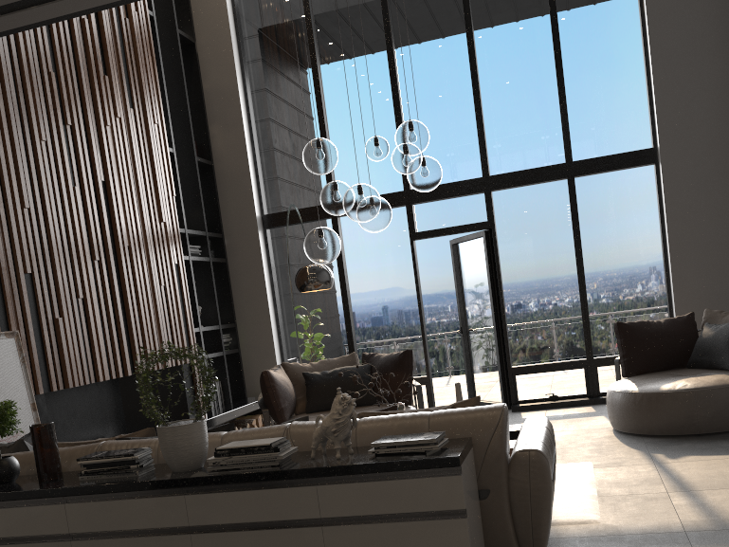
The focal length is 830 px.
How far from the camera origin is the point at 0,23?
355 centimetres

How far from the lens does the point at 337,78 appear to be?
9588mm

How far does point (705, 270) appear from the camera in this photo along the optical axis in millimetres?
8373

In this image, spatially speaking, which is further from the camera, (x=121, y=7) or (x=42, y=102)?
(x=121, y=7)

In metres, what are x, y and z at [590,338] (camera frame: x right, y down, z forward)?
(2.37, 0.69, 8.78)

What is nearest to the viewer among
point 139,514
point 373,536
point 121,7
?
point 373,536

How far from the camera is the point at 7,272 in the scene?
5529mm

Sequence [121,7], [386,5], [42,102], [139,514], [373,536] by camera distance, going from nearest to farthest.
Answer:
[373,536], [139,514], [42,102], [121,7], [386,5]

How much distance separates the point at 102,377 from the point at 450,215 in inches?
172

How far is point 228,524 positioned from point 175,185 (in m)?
5.90

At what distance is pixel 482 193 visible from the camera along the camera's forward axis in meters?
9.18

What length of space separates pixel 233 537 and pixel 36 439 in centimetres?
107

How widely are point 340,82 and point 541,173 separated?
2.46 meters

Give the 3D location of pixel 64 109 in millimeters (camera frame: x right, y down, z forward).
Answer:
(-2306, -1247, 6550)

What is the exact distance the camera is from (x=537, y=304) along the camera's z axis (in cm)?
902

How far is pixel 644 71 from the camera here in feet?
28.9

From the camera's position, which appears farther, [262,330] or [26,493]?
[262,330]

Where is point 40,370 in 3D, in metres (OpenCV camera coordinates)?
(-2.26, 0.67, 5.68)

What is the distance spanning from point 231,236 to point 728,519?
21.8ft

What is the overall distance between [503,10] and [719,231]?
3170 millimetres

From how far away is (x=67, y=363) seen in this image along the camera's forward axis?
5946 millimetres

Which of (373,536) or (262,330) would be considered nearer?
(373,536)

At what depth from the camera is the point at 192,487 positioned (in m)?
3.30
